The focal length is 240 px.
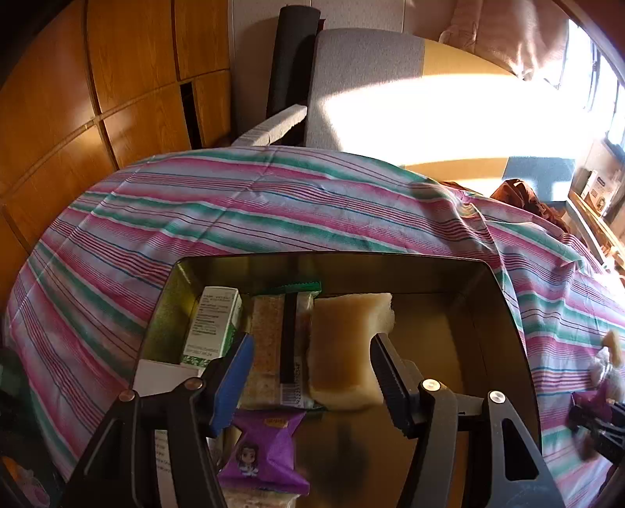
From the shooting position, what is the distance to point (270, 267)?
0.629 ft

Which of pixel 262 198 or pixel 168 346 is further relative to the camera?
pixel 262 198

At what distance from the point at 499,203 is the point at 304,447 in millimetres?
527

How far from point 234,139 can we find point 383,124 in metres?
0.81

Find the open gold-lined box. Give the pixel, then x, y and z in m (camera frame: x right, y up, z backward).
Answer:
(468, 313), at (0.155, -0.039, -0.197)

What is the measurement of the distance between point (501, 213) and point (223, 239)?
0.49 metres

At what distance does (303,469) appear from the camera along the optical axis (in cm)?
12.7

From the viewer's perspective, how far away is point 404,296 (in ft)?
0.71

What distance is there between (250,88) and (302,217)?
42.54 inches

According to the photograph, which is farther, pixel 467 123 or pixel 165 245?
pixel 467 123

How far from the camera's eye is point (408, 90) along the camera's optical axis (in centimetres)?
57.4

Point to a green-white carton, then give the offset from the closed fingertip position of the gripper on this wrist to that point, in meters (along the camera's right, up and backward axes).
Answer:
(213, 324), offset (-0.072, -0.003, -0.034)

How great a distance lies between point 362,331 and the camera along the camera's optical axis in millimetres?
141

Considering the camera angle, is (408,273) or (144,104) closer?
(408,273)

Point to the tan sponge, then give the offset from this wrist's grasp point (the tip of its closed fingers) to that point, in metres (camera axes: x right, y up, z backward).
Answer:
(344, 343), offset (0.020, -0.007, -0.009)

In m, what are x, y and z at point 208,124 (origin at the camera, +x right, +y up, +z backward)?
(-0.448, 0.651, -0.827)

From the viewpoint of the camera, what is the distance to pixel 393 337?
192 millimetres

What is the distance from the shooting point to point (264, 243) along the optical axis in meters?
0.26

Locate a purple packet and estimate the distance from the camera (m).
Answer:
(266,453), 0.102 m

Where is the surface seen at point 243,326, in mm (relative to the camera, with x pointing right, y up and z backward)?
(-54, -43, -185)

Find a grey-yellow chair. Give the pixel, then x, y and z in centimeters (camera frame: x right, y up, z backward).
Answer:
(370, 77), at (20.0, 65.4, -58.5)

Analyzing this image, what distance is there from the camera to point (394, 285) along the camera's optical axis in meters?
0.21
